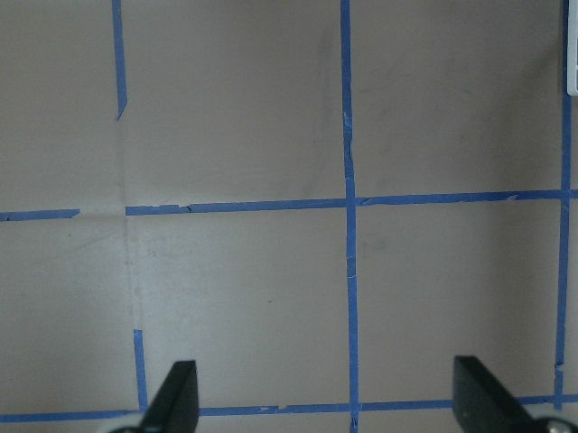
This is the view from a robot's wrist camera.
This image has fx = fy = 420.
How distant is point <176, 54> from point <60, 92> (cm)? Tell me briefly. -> The distance of point <60, 92> from point <176, 54> is about 13 centimetres.
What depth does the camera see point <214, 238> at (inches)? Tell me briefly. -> Point <214, 238> is at a depth of 18 inches.
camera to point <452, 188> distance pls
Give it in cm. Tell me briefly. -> Point <452, 188> has a depth from the camera of 46 centimetres.
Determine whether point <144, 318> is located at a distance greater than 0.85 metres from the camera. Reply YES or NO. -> NO
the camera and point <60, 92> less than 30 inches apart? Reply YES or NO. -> YES
